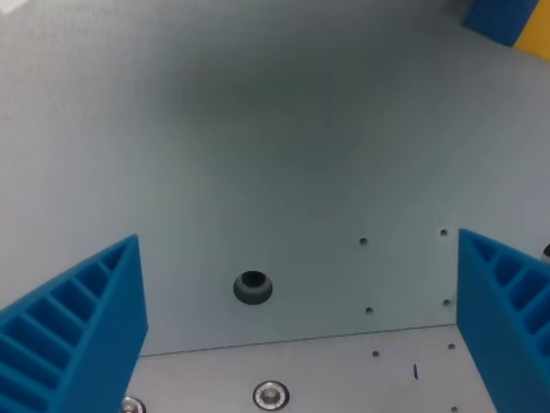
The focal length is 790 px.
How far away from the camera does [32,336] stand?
0.117 meters

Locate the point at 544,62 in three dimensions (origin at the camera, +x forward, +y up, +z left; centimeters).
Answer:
(32.3, 5.9, -11.0)

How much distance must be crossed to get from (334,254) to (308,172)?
0.137ft

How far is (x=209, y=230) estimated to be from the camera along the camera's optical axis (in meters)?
0.356

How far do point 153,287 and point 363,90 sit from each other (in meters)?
0.132

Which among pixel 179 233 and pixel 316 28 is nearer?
pixel 316 28

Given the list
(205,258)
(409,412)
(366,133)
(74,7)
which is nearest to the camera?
(74,7)

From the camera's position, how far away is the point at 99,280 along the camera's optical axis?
137mm

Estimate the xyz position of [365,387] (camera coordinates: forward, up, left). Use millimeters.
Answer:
(384, -87, -43)

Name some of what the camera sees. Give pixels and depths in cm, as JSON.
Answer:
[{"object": "grey table", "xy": [301, 108], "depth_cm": 33.2}]

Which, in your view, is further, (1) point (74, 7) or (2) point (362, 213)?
(2) point (362, 213)

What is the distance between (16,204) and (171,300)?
0.081 metres

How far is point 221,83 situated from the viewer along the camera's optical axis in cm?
32.8

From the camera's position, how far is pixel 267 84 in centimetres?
32.8

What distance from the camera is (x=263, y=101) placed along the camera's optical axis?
0.331 metres

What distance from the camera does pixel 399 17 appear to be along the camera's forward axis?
31.6 cm

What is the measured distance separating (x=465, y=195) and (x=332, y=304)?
0.260ft

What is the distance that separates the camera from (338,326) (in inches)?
14.72
